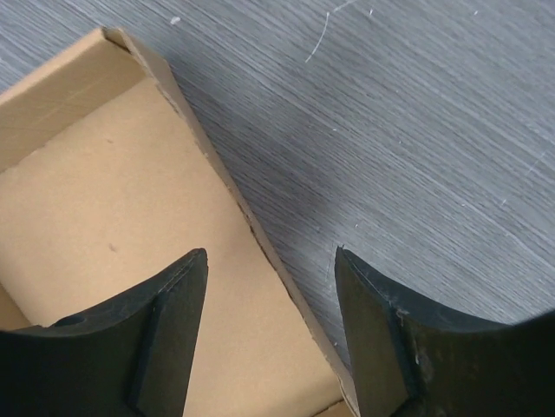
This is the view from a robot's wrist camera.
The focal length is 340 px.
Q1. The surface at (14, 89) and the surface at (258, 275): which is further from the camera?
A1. the surface at (258, 275)

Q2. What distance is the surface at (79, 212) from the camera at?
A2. 22.2 centimeters.

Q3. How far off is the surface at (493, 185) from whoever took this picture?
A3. Around 20.3 centimeters.

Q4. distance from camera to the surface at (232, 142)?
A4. Roughly 20.7 centimeters from the viewpoint.

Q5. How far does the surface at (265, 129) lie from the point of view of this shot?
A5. It's roughly 20.4 centimeters from the lens.

